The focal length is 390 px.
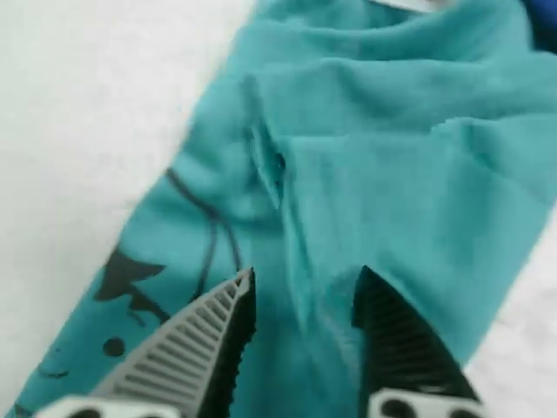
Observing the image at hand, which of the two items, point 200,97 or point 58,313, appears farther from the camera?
point 58,313

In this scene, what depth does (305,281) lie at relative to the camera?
5.11 inches

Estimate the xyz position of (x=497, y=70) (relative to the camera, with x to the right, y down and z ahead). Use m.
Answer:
(0.063, -0.040, 0.114)

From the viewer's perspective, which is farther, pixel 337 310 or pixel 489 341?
pixel 489 341

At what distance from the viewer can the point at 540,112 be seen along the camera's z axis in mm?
113

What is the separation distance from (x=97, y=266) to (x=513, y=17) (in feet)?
0.57

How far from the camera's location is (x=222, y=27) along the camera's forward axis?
146 mm

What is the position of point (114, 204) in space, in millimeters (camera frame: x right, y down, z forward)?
(-68, -2, 163)

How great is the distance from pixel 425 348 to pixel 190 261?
0.285 ft

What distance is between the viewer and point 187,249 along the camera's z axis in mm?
144

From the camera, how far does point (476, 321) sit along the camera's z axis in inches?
4.76

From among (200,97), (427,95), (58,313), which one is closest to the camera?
(427,95)

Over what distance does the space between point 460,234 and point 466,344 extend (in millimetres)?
35

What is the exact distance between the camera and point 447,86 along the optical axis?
0.387 ft

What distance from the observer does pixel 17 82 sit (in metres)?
0.16

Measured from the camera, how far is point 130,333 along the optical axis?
0.16m

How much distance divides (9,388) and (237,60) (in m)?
0.18

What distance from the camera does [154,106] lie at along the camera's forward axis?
15.4 centimetres

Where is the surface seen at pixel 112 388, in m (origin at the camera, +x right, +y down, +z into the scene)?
(-0.033, 0.036, 0.078)

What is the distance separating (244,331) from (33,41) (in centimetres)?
14.2

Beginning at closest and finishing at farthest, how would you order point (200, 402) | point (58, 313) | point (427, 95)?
point (200, 402) → point (427, 95) → point (58, 313)

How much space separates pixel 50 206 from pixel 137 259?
0.05 m

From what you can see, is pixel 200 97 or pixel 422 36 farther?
pixel 200 97
